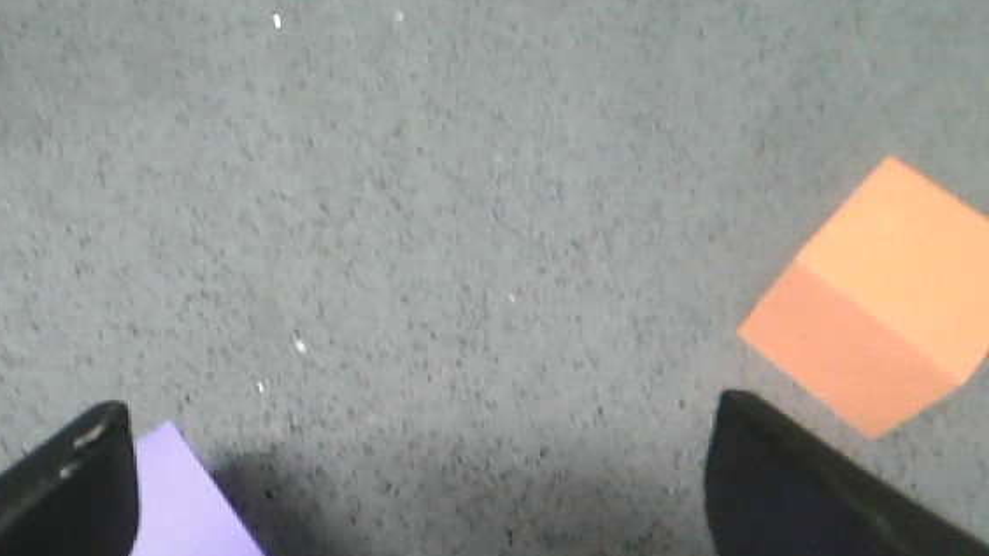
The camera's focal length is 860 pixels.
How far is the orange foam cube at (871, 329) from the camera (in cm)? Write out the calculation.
Real span: about 8.2 cm
Edges: (819, 397), (969, 207)
Span in the image = sqrt((969 - 819)^2 + (397 - 207)^2) = 242 px
Distance from the camera = focal length * real span / span in the image = 860 * 8.2 / 242 = 29.1 cm
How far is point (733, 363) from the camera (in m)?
0.33
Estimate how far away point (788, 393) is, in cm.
32.2
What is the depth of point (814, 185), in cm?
36.9
